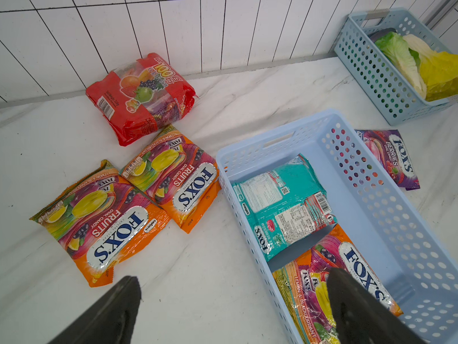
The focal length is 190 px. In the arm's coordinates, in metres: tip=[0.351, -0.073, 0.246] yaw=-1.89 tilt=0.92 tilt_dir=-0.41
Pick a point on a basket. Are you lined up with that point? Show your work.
Basket: at (439, 299)
Spot straight below the gripper: (203, 275)
Error right in the image ≈ 0.344 m
Error up in the image ≈ -0.033 m
Image right, in the arm's axes = (cos(yaw), sin(yaw)) = (cos(-1.89), sin(-1.89)) = (-0.314, -0.949)
Image up, in the arm's axes = (-sin(yaw), cos(yaw)) = (0.949, -0.314)
Move = error right · image right + error up · image up = 0.344 · (-0.314, -0.949) + (-0.033) · (0.949, -0.314) = (-0.139, -0.316) m
Goal = tip + move = (0.351, -0.073) + (-0.139, -0.316) = (0.212, -0.389) m
Distance to move = √((-0.139)² + (-0.316)²) = 0.345 m
Lined up (within 0.02 m)? 0.345 ≥ 0.02, so no
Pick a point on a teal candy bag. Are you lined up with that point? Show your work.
Teal candy bag: at (282, 199)
Spot straight below the gripper: (203, 275)
Error right in the image ≈ 0.127 m
Error up in the image ≈ 0.105 m
Image right, in the arm's axes = (cos(yaw), sin(yaw)) = (cos(-1.89), sin(-1.89)) = (-0.314, -0.949)
Image up, in the arm's axes = (-sin(yaw), cos(yaw)) = (0.949, -0.314)
Move = error right · image right + error up · image up = 0.127 · (-0.314, -0.949) + 0.105 · (0.949, -0.314) = (0.060, -0.153) m
Goal = tip + move = (0.351, -0.073) + (0.060, -0.153) = (0.411, -0.226) m
Distance to move = √(0.060² + (-0.153)²) = 0.164 m
Lined up (within 0.02 m)? 0.164 ≥ 0.02, so no
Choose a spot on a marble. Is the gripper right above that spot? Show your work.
Marble: at (206, 302)
Spot straight below the gripper: (203, 275)
Error right in the image ≈ 0.005 m
Error up in the image ≈ -0.035 m
Image right, in the arm's axes = (cos(yaw), sin(yaw)) = (cos(-1.89), sin(-1.89)) = (-0.314, -0.949)
Image up, in the arm's axes = (-sin(yaw), cos(yaw)) = (0.949, -0.314)
Move = error right · image right + error up · image up = 0.005 · (-0.314, -0.949) + (-0.035) · (0.949, -0.314) = (-0.035, 0.006) m
Goal = tip + move = (0.351, -0.073) + (-0.035, 0.006) = (0.316, -0.067) m
Distance to move = √((-0.035)² + 0.006²) = 0.036 m
Lined up (within 0.02 m)? 0.036 ≥ 0.02, so no
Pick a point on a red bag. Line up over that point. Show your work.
Red bag: at (143, 96)
Spot straight below the gripper: (203, 275)
Error right in the image ≈ -0.121 m
Error up in the image ≈ 0.274 m
Image right, in the arm's axes = (cos(yaw), sin(yaw)) = (cos(-1.89), sin(-1.89)) = (-0.314, -0.949)
Image up, in the arm's axes = (-sin(yaw), cos(yaw)) = (0.949, -0.314)
Move = error right · image right + error up · image up = -0.121 · (-0.314, -0.949) + 0.274 · (0.949, -0.314) = (0.298, 0.029) m
Goal = tip + move = (0.351, -0.073) + (0.298, 0.029) = (0.649, -0.044) m
Distance to move = √(0.298² + 0.029²) = 0.299 m
Lined up to begin with (within 0.02 m)? 0.299 ≥ 0.02, so no
